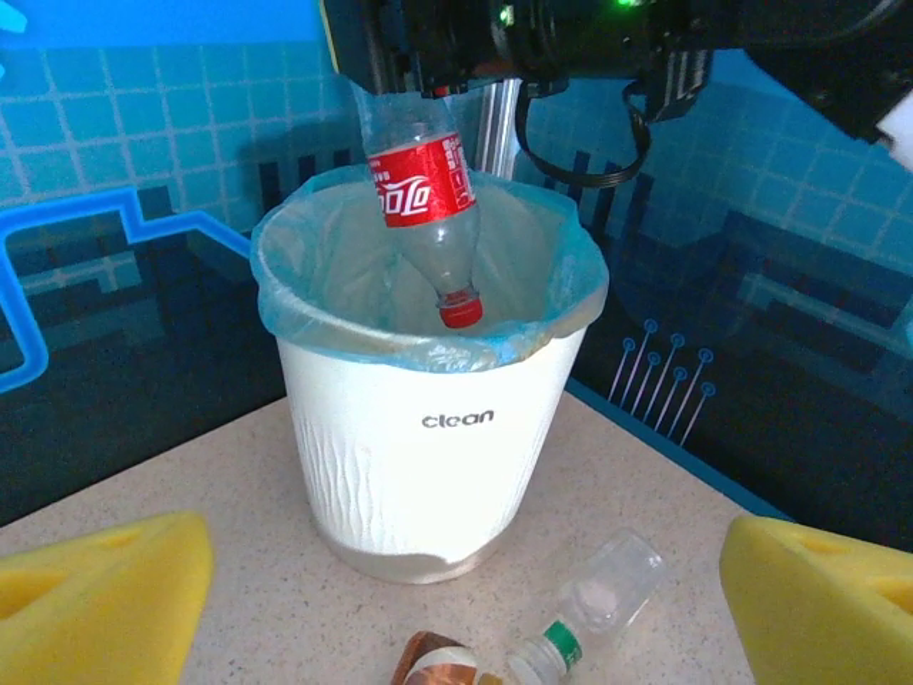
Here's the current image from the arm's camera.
How big is the gap between the gripper tips and the red label in centimetres? Round it. Return JSON. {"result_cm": 27}
